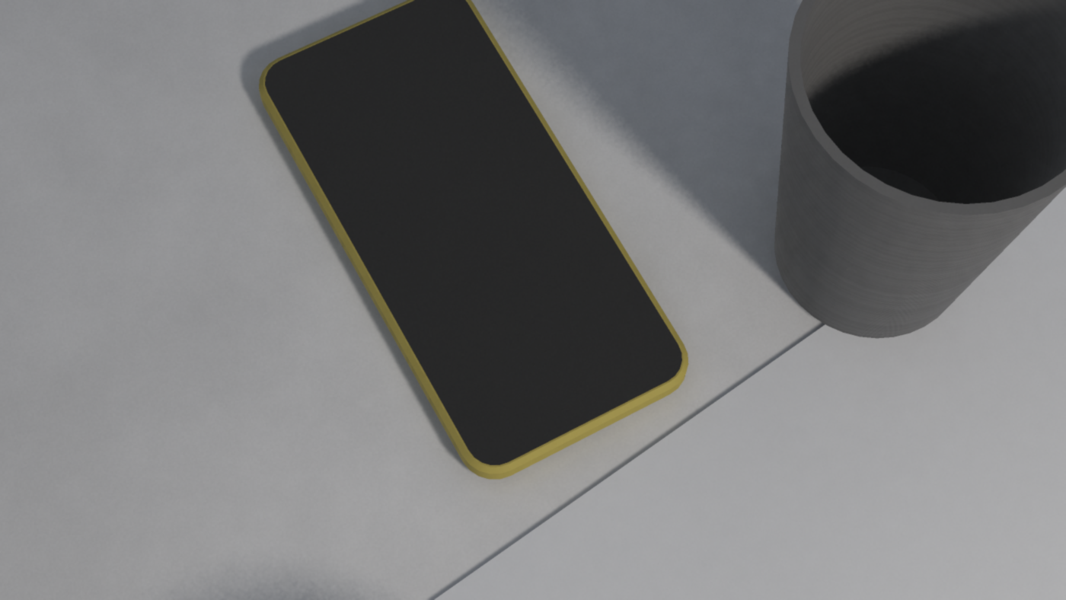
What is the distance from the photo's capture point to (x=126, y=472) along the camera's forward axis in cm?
56.7

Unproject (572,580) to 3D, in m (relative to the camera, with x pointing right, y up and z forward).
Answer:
(0.011, -0.078, 0.558)

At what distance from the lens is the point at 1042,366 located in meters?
0.588

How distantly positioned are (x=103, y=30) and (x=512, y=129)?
5.22 inches

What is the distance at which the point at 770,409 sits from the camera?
58.0 centimetres

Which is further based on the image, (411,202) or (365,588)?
(411,202)

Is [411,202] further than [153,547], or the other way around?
[411,202]

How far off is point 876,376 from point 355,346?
5.99 inches

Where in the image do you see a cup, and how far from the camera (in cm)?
(920, 135), 58.9 cm

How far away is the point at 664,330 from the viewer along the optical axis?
58.1cm

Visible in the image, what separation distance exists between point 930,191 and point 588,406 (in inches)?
4.98

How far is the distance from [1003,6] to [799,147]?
2.83 inches

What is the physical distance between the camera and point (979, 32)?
1.782 ft

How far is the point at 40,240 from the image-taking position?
59.4 centimetres

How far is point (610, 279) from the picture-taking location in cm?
58.7

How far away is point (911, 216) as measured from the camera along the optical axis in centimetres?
49.1

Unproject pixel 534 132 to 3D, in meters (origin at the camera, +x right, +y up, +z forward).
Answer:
(0.000, 0.050, 0.605)

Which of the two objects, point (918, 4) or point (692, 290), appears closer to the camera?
point (918, 4)
